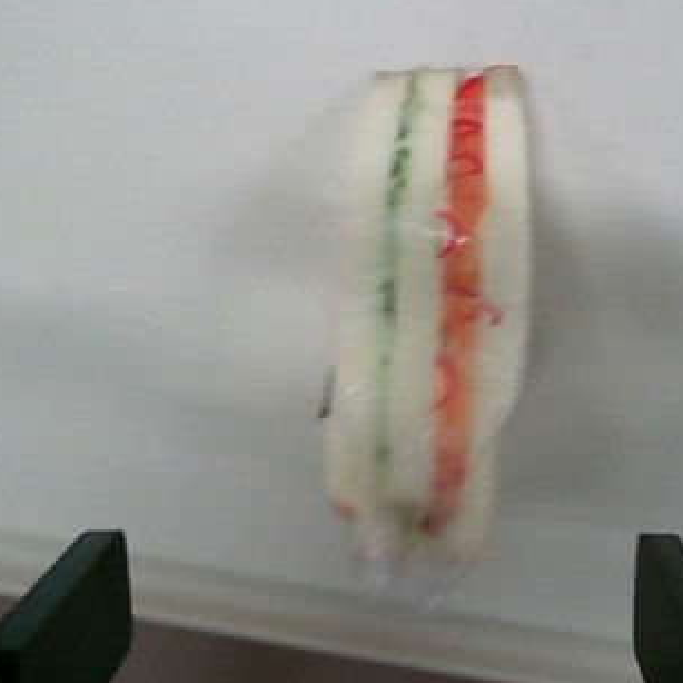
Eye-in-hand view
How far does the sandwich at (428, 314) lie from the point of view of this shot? ~22.0 cm
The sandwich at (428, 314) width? ~5.1 cm
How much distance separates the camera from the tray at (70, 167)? ~28.5 cm
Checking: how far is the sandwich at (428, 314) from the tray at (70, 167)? ~14.4 cm
